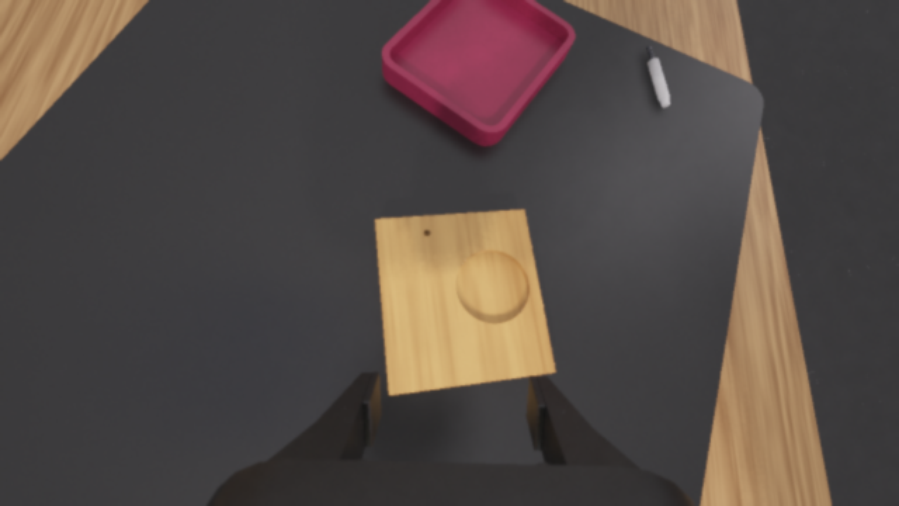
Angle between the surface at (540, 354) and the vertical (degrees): 90
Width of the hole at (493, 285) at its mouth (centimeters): 4.1
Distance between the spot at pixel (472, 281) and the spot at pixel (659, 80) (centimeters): 21.1
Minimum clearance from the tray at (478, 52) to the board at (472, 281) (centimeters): 5.3
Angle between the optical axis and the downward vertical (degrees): 19
